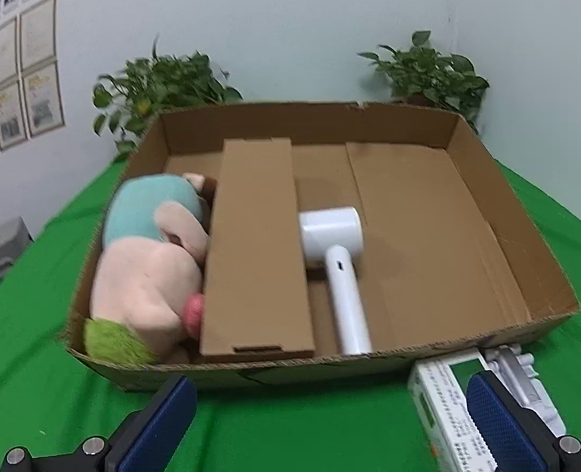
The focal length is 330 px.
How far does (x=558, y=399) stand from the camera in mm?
222

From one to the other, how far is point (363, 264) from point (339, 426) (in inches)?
7.12

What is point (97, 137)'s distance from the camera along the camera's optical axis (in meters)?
1.334

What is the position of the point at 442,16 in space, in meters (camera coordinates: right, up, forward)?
(0.637, 1.032, 1.136)

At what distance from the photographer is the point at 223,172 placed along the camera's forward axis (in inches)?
14.02

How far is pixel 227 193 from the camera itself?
333mm

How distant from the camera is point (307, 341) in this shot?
23.0 centimetres

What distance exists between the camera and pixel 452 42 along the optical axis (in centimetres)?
119.5

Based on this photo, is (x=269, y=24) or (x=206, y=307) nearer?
(x=206, y=307)

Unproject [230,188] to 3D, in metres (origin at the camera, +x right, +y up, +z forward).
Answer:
(-0.063, 0.050, 0.339)

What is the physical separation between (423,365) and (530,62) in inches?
41.27

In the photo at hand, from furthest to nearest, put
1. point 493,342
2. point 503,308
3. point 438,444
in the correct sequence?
point 503,308 → point 493,342 → point 438,444

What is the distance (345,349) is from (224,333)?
104mm

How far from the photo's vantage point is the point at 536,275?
30.6cm

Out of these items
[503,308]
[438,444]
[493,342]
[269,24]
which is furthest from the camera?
[269,24]

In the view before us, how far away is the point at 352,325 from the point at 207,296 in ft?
0.411

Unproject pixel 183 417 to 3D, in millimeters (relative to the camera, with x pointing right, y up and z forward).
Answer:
(-37, -58, 92)

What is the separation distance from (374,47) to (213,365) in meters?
1.431

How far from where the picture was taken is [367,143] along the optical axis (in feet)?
1.706

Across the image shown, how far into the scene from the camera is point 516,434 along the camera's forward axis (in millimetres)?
60

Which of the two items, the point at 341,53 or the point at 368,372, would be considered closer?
the point at 368,372

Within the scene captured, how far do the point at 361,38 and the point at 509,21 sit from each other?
24.60 inches

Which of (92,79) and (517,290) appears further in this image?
(92,79)
